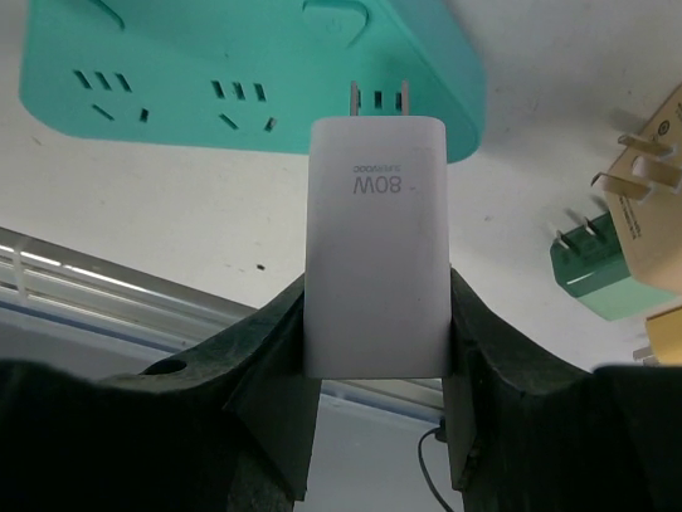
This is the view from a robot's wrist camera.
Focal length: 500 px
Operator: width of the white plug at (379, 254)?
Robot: ~3.0 cm
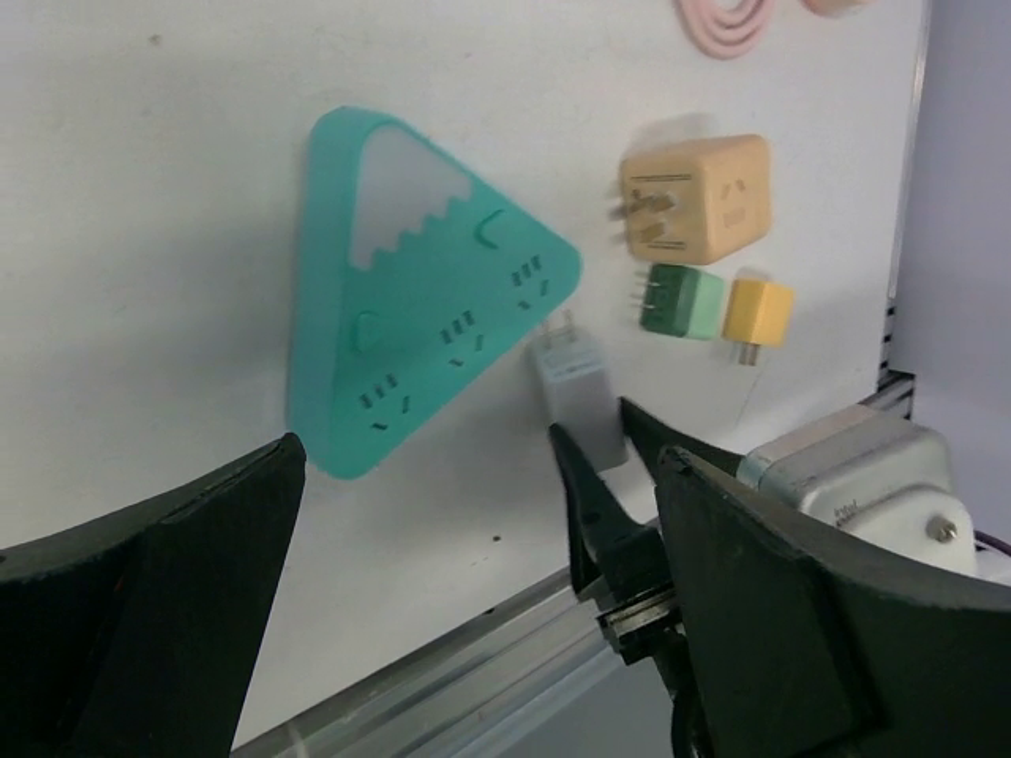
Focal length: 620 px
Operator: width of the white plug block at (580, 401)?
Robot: ~3.4 cm
